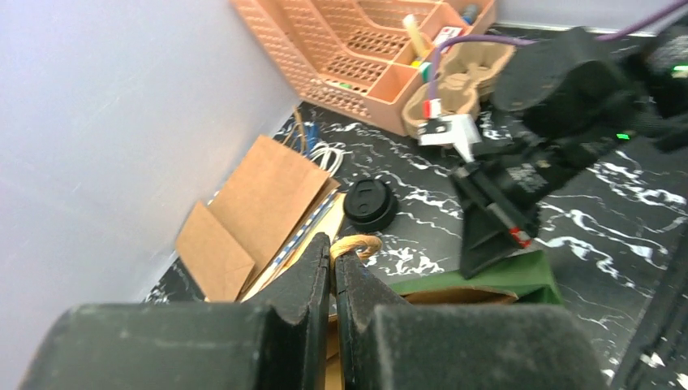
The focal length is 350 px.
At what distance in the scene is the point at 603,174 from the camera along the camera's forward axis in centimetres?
47.4

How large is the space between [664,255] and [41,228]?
0.89 meters

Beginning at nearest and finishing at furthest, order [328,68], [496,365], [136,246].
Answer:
[496,365]
[136,246]
[328,68]

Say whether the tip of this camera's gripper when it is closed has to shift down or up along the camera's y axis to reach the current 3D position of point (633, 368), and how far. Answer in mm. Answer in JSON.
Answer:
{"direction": "down", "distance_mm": 163}

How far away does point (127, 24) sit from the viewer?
0.55 meters

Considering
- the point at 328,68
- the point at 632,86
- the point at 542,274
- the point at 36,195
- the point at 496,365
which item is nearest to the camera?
the point at 496,365

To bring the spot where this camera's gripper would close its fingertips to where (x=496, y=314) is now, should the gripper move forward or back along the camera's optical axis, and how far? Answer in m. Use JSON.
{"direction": "back", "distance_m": 0.117}

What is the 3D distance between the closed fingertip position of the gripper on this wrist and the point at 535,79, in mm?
201

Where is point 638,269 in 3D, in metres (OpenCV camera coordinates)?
(0.354, 0.083, 0.407)

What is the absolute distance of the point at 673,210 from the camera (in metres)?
0.42

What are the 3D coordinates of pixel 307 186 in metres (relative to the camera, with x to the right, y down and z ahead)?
(-0.052, -0.021, 0.614)

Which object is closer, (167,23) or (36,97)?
(36,97)

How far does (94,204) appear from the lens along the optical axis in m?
0.61

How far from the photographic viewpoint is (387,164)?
0.64 metres

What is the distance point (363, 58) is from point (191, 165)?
0.44 metres

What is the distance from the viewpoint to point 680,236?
1.333 feet

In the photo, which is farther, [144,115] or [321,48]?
[321,48]

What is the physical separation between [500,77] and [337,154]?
1.430 feet

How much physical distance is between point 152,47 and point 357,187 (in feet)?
1.37

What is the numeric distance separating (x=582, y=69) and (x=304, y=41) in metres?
0.65

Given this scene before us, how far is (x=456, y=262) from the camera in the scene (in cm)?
50.0

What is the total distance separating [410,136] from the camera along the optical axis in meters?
0.59

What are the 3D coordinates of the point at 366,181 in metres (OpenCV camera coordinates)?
(0.048, -0.028, 0.589)

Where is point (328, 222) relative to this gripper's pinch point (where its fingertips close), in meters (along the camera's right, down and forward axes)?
(-0.014, 0.024, 0.470)

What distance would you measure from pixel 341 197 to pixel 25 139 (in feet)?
1.62

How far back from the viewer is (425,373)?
1.15 inches

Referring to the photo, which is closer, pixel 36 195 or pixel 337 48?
pixel 36 195
